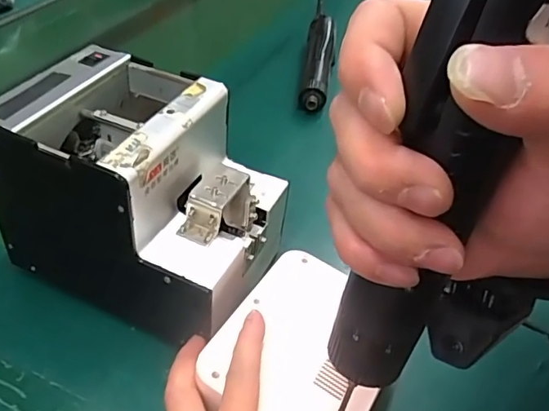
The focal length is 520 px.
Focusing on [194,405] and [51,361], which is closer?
[194,405]

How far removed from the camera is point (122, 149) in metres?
0.302

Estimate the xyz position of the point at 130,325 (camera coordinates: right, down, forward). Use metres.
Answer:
(-0.107, 0.089, 0.382)

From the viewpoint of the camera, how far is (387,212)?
16.9 cm

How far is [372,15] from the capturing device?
0.165 metres

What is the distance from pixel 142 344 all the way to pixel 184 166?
0.132 meters

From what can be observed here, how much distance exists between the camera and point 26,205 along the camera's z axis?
369 millimetres

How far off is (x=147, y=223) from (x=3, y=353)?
0.464ft

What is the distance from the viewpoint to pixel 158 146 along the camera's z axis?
1.035 feet

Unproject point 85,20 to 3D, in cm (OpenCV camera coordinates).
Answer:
(-37.4, -36.6, 101.3)

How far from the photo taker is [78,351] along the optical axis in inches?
14.25

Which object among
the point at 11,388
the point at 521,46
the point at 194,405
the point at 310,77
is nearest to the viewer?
the point at 521,46

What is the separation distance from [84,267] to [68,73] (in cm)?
14.7

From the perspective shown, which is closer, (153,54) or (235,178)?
(235,178)

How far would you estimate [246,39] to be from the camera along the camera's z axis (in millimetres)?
1009

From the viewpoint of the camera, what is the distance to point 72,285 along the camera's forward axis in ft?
1.320

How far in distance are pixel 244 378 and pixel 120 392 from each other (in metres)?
0.110

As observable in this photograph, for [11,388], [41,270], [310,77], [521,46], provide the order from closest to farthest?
1. [521,46]
2. [11,388]
3. [41,270]
4. [310,77]

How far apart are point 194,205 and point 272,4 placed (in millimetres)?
769

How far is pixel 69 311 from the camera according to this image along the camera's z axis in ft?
1.255

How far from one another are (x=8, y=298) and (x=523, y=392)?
376mm

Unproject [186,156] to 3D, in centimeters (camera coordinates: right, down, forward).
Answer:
(-6.6, -3.6, 38.8)

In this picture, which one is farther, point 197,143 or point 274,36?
point 274,36
